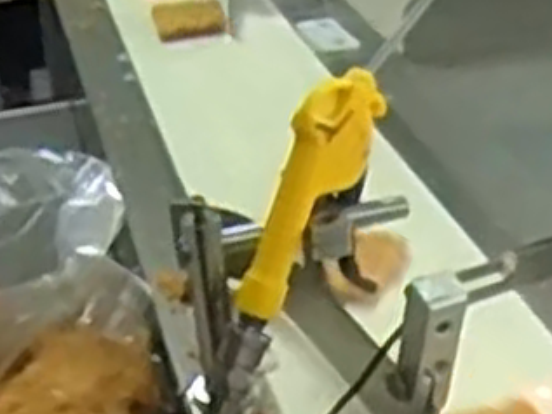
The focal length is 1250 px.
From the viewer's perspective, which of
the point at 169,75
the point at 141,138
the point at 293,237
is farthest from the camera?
the point at 169,75

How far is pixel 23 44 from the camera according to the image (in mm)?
2295

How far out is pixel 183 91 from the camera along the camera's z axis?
111.1 centimetres

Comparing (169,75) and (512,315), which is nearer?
(512,315)

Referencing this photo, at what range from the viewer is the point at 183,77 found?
113.4 centimetres

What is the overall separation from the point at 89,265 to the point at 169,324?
147 mm

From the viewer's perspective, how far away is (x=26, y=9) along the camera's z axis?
231.7cm

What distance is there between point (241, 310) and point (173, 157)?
0.37 metres

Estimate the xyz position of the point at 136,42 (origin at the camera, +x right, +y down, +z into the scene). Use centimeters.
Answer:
(-13.4, -15.9, 120.9)

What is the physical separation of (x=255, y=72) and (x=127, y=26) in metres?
0.19

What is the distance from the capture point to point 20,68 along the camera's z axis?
7.636 feet

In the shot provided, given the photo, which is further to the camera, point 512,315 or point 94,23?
point 94,23

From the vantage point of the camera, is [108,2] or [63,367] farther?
[108,2]

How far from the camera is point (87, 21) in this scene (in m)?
1.30

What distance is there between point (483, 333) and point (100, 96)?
1.736 feet

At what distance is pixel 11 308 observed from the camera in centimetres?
62.0

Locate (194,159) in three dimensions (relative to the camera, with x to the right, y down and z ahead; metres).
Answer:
(-0.064, -0.037, 0.976)

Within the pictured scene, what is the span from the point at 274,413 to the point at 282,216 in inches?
4.88

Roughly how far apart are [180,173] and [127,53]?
0.28m

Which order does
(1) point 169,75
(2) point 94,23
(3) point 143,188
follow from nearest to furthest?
(3) point 143,188 < (1) point 169,75 < (2) point 94,23

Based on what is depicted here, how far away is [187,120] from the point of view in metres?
1.05

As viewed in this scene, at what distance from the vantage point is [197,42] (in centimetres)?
121.5

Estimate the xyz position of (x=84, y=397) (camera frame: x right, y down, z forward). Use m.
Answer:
(-0.107, 0.106, 0.702)
